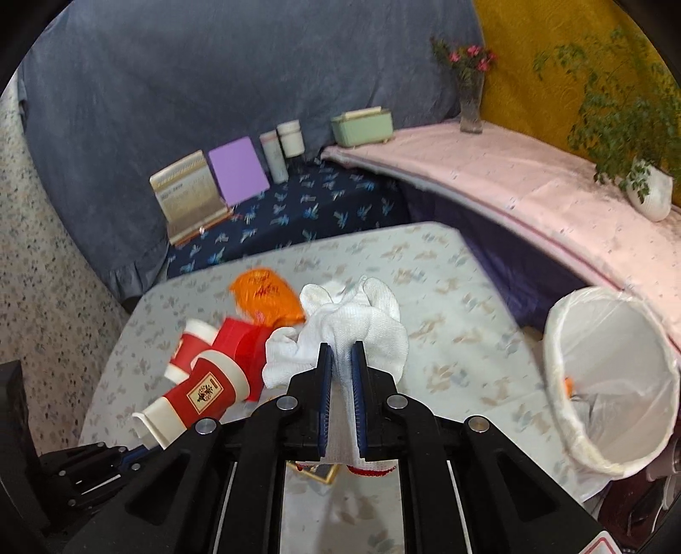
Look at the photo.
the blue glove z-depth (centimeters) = Not visible.
the spot at pixel (x=171, y=282) depth from viewpoint (centimeters) = 50
white glove position in the image = (x=353, y=328)
the spot at pixel (x=303, y=407) z distance from camera (centimeters) = 8
